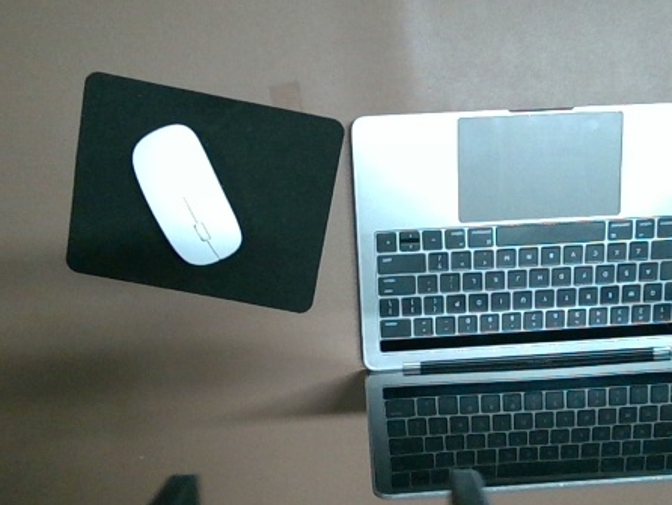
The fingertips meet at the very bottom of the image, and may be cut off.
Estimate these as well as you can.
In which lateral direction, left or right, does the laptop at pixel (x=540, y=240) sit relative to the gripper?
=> right
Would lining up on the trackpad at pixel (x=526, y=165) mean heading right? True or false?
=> true
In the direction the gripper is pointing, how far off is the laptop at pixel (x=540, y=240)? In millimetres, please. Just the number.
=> 328
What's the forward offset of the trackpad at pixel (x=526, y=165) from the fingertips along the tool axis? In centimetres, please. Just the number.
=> 32.0
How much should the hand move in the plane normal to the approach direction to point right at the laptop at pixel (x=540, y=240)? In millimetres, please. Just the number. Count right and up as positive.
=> [158, 64]
